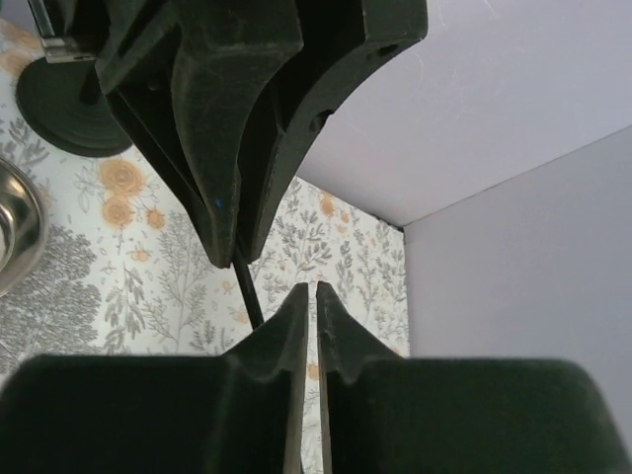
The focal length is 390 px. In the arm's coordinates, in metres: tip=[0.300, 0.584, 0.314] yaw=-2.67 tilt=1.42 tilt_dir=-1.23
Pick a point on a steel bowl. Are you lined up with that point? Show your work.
Steel bowl: pixel (23, 211)
Spot straight below the gripper: (100, 379)
Offset right in the picture: about -0.099 m
Offset up in the picture: about 0.120 m
Picture right, in the arm's axes = (cos(yaw), sin(yaw)) = (cos(-2.67), sin(-2.67)) = (-0.891, -0.454)
Picture up, in the arm's axes = (-sin(yaw), cos(yaw)) = (0.454, -0.891)
Move = offset right * picture right + offset up * picture up = -0.099 * (-0.891, -0.454) + 0.120 * (0.454, -0.891) = (0.143, -0.062) m
Goal = tip + move = (0.300, 0.584) + (0.143, -0.062) = (0.443, 0.522) m
Length of the move = sqrt(0.143^2 + (-0.062)^2) = 0.156 m
Lined up (within 0.02 m)? 0.156 >= 0.02, so no
